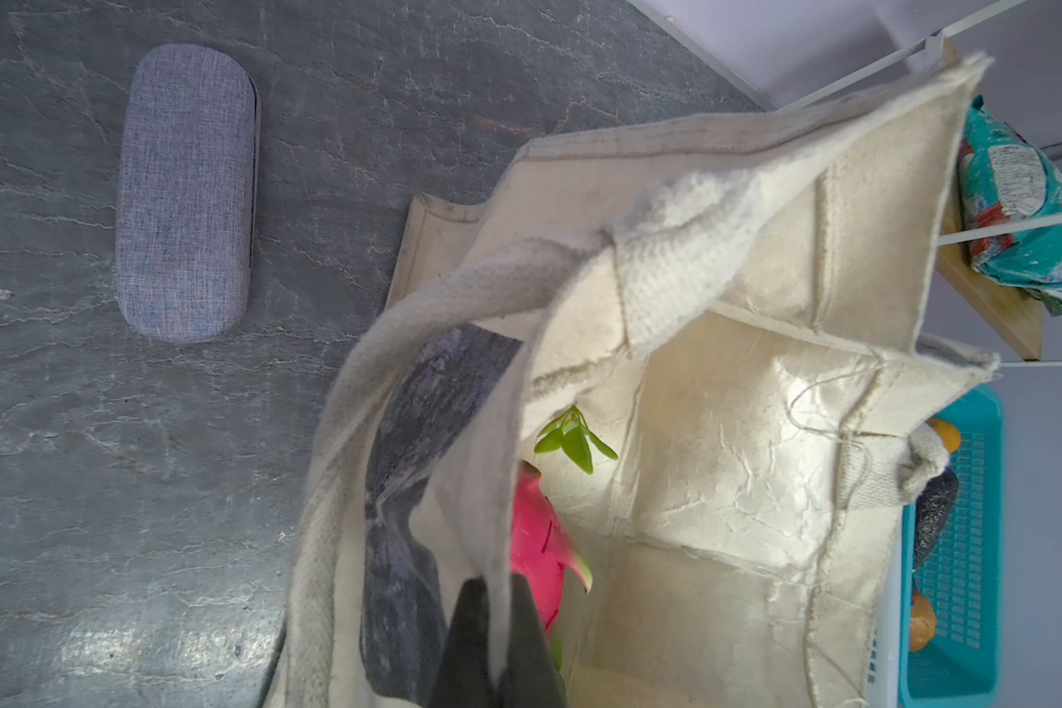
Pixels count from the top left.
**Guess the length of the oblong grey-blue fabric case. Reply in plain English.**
The length of the oblong grey-blue fabric case is about 16 cm.

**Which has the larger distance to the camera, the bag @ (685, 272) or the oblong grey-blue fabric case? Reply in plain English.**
Of the two, the bag @ (685, 272) and the oblong grey-blue fabric case, the farther is the oblong grey-blue fabric case.

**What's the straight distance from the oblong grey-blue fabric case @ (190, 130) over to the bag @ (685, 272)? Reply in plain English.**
The vector from the oblong grey-blue fabric case @ (190, 130) to the bag @ (685, 272) has a length of 28 cm.

